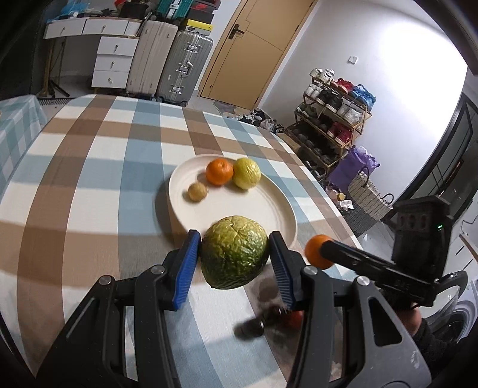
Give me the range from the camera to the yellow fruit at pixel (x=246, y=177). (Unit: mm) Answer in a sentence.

The range from the camera to the yellow fruit at pixel (x=246, y=177) is 291 millimeters.

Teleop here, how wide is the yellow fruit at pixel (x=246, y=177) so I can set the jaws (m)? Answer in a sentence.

The span of the yellow fruit at pixel (x=246, y=177) from edge to edge is 0.045 meters.

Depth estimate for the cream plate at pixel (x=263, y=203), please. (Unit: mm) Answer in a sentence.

Relative to the camera, the cream plate at pixel (x=263, y=203) sits at a depth of 313 millimeters.

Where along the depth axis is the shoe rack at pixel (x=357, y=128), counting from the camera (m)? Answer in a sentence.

The depth of the shoe rack at pixel (x=357, y=128) is 1.347 meters.

